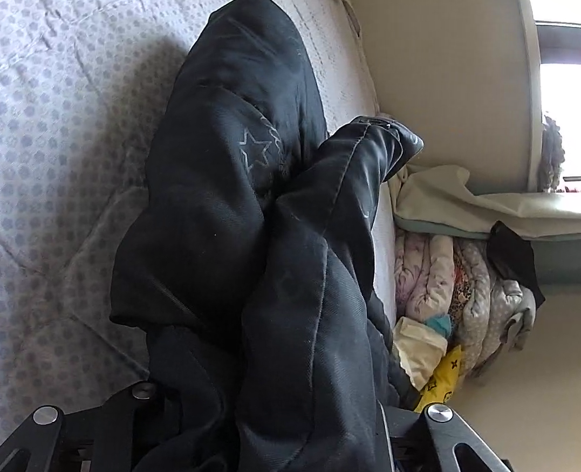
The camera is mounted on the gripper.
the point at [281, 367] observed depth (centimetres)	7.3
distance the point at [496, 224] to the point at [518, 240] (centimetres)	10.8
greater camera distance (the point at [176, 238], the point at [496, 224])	point at [496, 224]
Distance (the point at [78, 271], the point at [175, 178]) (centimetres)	5.4
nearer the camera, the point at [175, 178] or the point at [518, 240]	point at [175, 178]
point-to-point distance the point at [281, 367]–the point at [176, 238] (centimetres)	4.6
